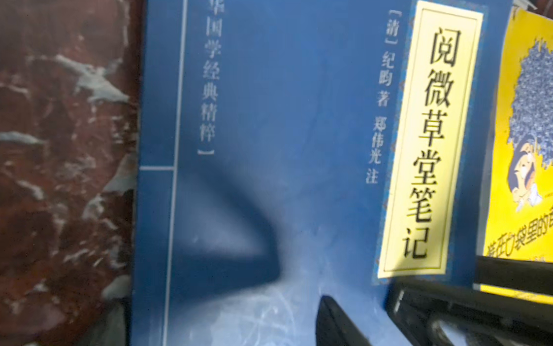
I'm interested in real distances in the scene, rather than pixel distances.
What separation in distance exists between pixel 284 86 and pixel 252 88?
0.010m

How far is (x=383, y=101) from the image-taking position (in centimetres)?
11.6

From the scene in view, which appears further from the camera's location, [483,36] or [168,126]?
[483,36]

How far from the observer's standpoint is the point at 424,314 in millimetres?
132

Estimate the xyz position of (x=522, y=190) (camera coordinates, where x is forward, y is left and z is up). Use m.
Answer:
(0.282, -0.177, -0.008)

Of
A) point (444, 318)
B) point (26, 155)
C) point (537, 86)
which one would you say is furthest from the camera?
point (537, 86)

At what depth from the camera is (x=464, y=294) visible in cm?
12.5

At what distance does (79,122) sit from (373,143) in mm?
91

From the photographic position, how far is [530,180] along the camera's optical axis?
288 millimetres

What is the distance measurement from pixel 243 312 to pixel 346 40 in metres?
0.085

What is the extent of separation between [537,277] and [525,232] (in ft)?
0.569

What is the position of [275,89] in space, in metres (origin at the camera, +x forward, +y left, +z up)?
(0.095, 0.001, 0.023)

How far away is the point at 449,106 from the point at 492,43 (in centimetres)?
2.8

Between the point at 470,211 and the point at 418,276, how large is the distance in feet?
0.105

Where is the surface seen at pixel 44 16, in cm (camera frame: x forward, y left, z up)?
(6.6, 5.5, 3.4)

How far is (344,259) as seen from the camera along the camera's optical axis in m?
0.124

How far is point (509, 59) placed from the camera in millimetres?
230

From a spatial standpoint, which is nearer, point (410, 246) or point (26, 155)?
point (26, 155)

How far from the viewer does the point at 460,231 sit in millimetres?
147

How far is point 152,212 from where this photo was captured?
0.281 ft

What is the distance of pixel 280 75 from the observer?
95 millimetres

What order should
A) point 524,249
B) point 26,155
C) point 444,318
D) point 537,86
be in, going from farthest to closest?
point 524,249, point 537,86, point 444,318, point 26,155

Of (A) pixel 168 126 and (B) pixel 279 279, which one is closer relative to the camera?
(A) pixel 168 126
